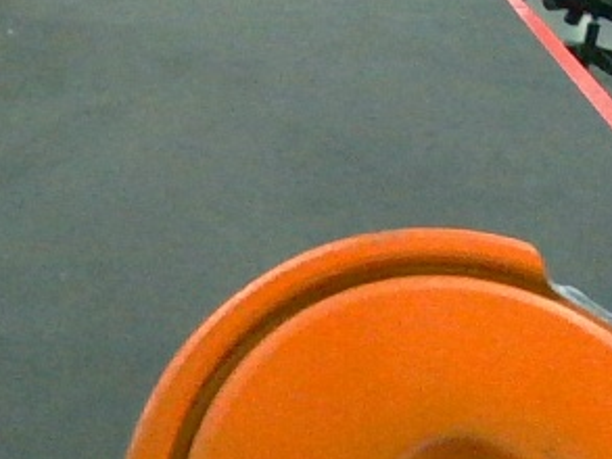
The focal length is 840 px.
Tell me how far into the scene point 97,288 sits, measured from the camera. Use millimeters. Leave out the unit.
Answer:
539
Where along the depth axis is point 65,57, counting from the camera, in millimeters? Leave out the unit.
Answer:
927
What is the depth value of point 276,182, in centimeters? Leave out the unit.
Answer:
69.5
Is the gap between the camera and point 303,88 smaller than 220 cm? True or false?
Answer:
true
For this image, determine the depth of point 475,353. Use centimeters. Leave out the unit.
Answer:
6.7
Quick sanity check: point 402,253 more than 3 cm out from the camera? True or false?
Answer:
true
